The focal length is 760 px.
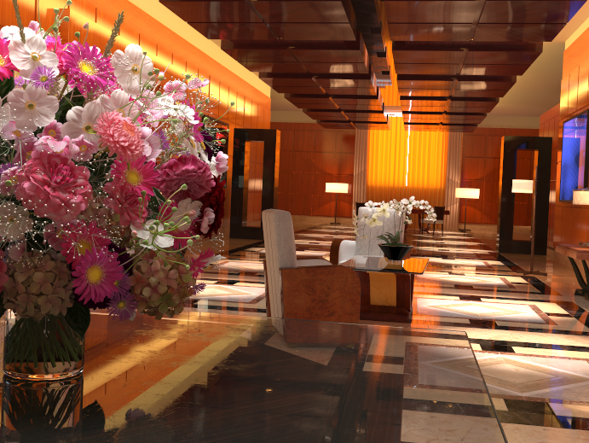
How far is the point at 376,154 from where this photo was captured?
2795cm

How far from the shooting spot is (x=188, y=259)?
11669 millimetres

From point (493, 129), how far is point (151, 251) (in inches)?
1078

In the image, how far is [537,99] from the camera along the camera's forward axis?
2259cm

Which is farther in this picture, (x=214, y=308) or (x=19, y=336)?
(x=214, y=308)

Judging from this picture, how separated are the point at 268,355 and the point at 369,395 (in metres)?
0.34

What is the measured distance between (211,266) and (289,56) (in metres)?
3.78

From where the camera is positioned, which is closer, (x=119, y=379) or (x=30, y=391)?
(x=30, y=391)

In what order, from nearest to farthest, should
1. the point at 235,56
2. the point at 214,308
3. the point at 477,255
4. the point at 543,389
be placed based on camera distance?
the point at 543,389 < the point at 214,308 < the point at 235,56 < the point at 477,255

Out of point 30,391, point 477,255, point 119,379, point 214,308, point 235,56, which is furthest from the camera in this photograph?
point 477,255

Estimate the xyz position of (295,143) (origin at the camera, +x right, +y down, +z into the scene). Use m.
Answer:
(0.03, -2.94, 28.54)

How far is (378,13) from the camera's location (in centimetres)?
1266

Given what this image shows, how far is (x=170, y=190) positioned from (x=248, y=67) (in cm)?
1247

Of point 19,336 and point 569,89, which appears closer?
point 19,336

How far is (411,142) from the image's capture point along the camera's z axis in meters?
27.8

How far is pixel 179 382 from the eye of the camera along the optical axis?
1348 mm

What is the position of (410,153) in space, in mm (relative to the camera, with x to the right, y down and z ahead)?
(4251, -2505, 27768)

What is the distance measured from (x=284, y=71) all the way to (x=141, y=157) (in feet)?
41.8

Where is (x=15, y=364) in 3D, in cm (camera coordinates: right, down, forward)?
(-49, 25, 131)

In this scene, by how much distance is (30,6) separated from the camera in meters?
8.26

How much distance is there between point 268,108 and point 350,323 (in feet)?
65.9

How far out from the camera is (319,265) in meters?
5.84

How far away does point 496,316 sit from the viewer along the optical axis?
7257mm
